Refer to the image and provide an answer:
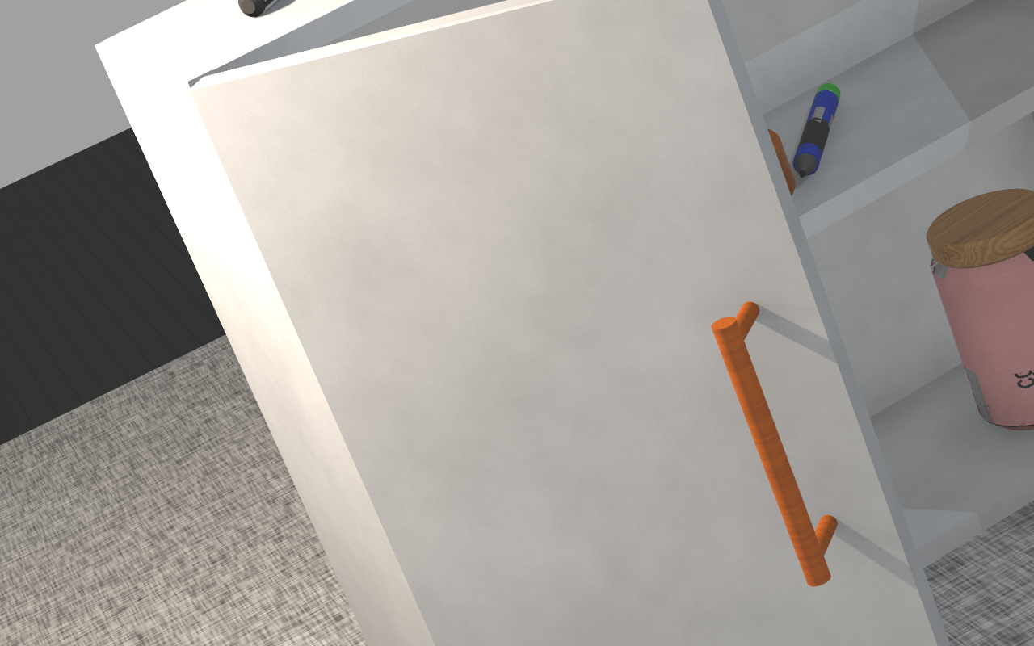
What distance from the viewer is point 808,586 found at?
1.14 metres

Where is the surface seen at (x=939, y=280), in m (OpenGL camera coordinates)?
(0.235, 0.024, -1.410)

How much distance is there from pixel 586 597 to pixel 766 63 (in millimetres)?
386

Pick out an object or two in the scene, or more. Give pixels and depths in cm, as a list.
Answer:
- marker [817,130]: 135.0 cm

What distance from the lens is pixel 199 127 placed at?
1.16 meters

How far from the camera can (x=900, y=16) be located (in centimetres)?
146.6

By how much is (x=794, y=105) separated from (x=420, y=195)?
388mm

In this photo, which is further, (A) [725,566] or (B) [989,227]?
(B) [989,227]

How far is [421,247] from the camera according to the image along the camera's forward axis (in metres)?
1.12

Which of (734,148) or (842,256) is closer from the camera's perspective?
(734,148)

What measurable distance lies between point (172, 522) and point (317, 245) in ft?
2.25

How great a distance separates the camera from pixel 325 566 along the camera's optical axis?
5.359 feet

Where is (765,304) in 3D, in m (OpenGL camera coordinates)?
(0.105, 0.008, -1.076)

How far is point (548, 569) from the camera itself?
118.7 cm

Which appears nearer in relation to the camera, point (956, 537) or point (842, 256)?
point (956, 537)

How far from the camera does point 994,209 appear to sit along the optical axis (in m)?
1.41

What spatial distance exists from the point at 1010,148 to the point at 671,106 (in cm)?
52.5

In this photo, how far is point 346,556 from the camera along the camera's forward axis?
4.386ft
